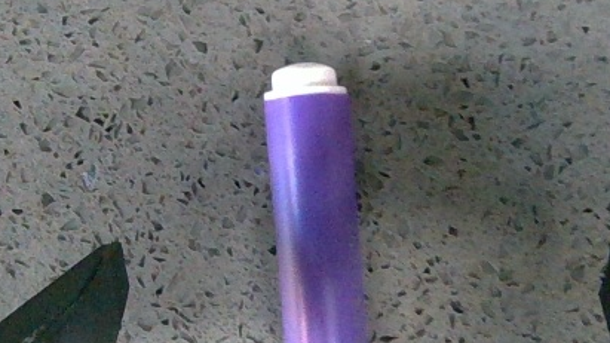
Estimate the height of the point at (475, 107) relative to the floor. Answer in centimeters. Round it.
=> 0 centimeters
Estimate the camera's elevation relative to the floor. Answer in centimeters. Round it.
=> 12 centimeters
